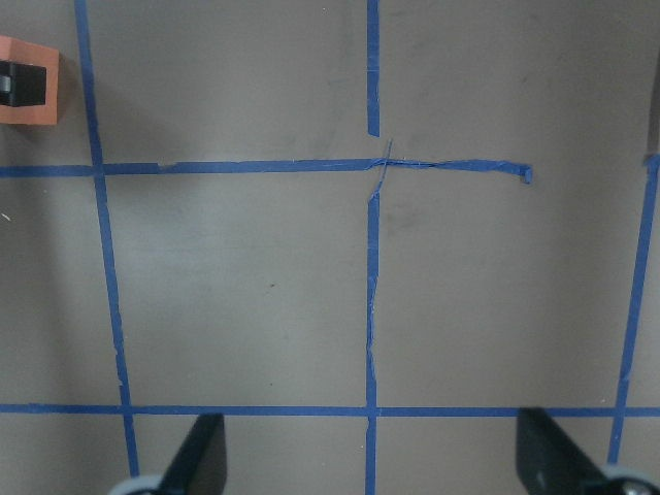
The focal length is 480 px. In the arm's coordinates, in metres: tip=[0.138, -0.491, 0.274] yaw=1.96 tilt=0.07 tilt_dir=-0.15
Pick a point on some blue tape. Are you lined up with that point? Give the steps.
Blue tape: pixel (631, 320)
Spot straight below the gripper: (358, 263)
Error right in the picture ~ 0.250 m
Error up in the picture ~ -0.058 m
Picture right, in the arm's axes = (cos(yaw), sin(yaw)) = (cos(1.96), sin(1.96)) = (-0.379, 0.925)
Picture up, in the arm's axes = (-sin(yaw), cos(yaw)) = (-0.925, -0.379)
Move = error right * picture right + error up * picture up = 0.250 * (-0.379, 0.925) + (-0.058) * (-0.925, -0.379) = (-0.041, 0.253) m
New position = tip + move = (0.138, -0.491) + (-0.041, 0.253) = (0.097, -0.238) m
Length of the move = sqrt((-0.041)**2 + 0.253**2) = 0.256 m
Lined up (within 0.02 m)? 0.256 >= 0.02, so no
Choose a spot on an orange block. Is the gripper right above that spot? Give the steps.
Orange block: pixel (14, 51)
Spot straight below the gripper: (358, 263)
Error right in the picture ~ -0.250 m
Error up in the picture ~ 0.177 m
Picture right, in the arm's axes = (cos(yaw), sin(yaw)) = (cos(1.96), sin(1.96)) = (-0.379, 0.925)
Picture up, in the arm's axes = (-sin(yaw), cos(yaw)) = (-0.925, -0.379)
Move = error right * picture right + error up * picture up = -0.250 * (-0.379, 0.925) + 0.177 * (-0.925, -0.379) = (-0.069, -0.298) m
New position = tip + move = (0.138, -0.491) + (-0.069, -0.298) = (0.069, -0.789) m
Length of the move = sqrt((-0.069)**2 + (-0.298)**2) = 0.306 m
Lined up (within 0.02 m)? 0.306 >= 0.02, so no
